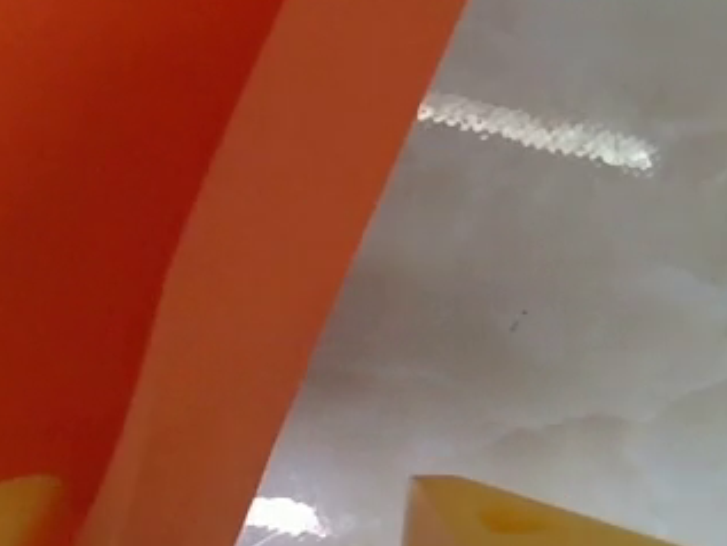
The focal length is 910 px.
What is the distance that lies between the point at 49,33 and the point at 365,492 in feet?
0.237

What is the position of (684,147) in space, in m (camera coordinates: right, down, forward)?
(0.041, -0.016, 0.120)

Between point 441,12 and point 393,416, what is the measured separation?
5.2 cm

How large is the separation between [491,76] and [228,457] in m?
0.057

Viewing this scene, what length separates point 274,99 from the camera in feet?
0.347

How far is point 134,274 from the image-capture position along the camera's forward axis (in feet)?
0.359

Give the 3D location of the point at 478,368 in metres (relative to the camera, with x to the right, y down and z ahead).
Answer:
(0.015, 0.012, 0.124)

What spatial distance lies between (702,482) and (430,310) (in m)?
0.048

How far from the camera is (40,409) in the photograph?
113 millimetres

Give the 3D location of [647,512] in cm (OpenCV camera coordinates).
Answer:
(3.9, 3.3, 13.6)

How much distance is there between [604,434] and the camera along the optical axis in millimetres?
131

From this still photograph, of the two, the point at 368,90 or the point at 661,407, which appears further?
the point at 661,407

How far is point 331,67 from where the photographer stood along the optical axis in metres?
0.107

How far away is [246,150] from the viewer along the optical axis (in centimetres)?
10.7

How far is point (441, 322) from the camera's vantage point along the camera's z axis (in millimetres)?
120

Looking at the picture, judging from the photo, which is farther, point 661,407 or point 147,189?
point 661,407

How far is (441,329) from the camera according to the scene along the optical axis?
0.396 feet

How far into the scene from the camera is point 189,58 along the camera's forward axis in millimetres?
103

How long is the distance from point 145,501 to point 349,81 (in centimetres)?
5.9

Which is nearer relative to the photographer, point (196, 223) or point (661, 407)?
point (196, 223)
